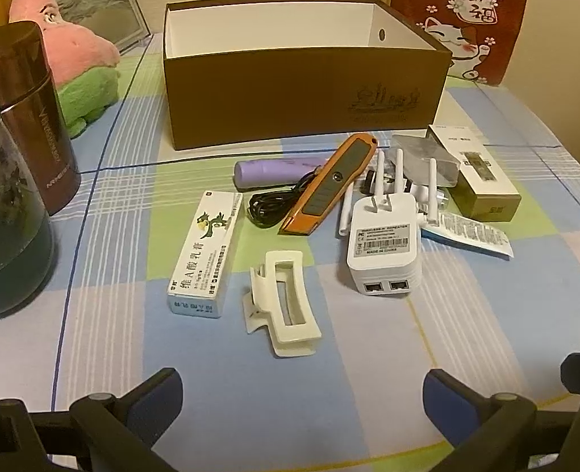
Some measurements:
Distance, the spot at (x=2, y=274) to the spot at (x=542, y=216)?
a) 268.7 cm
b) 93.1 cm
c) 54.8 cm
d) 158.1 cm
c) 54.8 cm
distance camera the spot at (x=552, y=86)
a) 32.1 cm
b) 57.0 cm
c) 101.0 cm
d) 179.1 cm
c) 101.0 cm
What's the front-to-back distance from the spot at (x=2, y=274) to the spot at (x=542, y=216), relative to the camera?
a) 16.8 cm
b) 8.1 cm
a) 16.8 cm
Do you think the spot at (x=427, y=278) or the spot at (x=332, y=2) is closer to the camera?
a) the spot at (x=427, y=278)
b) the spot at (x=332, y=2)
a) the spot at (x=427, y=278)
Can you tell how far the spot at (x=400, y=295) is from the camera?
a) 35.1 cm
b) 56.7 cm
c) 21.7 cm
a) 35.1 cm
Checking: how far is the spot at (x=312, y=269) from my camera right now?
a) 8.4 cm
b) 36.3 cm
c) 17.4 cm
b) 36.3 cm
